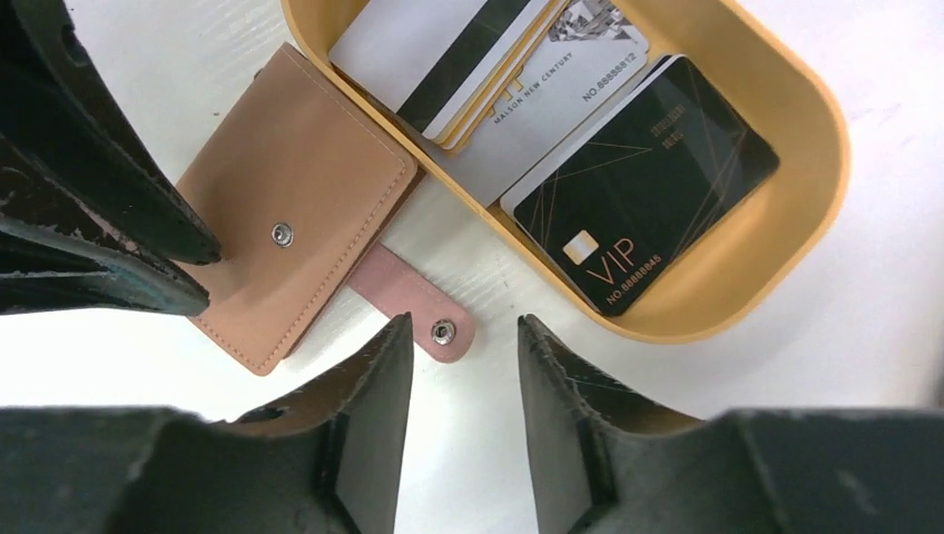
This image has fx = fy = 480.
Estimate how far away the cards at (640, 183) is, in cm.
17.6
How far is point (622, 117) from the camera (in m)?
0.17
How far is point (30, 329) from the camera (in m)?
0.20
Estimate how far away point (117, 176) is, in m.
0.13
